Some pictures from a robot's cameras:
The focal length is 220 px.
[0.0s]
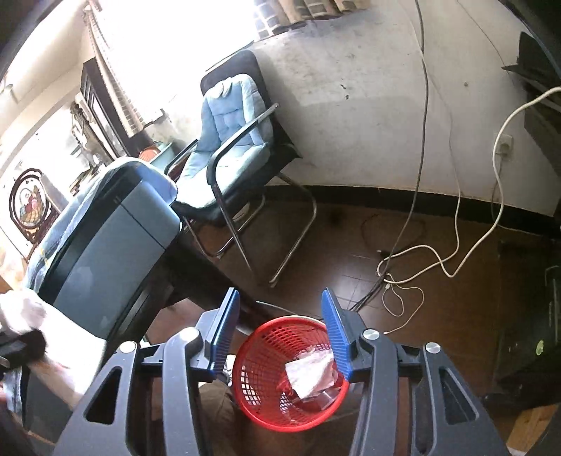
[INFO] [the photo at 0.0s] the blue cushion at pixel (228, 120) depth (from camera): 83.7 cm
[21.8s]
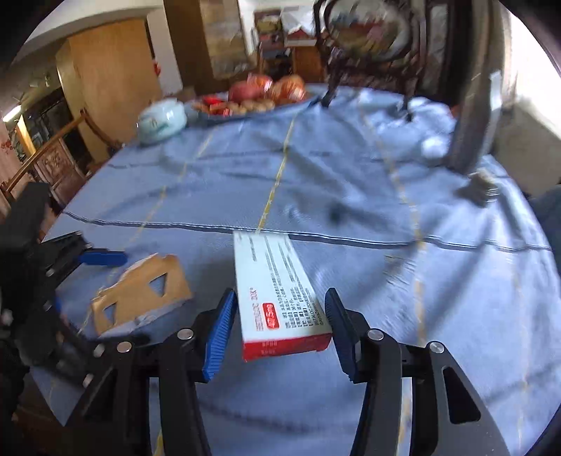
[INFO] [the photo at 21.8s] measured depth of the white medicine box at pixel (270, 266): 13.4 cm
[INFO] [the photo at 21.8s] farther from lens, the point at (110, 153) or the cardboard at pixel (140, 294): the point at (110, 153)
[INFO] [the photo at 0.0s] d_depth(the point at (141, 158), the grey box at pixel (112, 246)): 105.4 cm
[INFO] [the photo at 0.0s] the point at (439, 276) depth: 63.2 cm
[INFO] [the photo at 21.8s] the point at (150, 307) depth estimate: 15.9 cm
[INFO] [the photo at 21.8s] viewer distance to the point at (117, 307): 15.7 cm
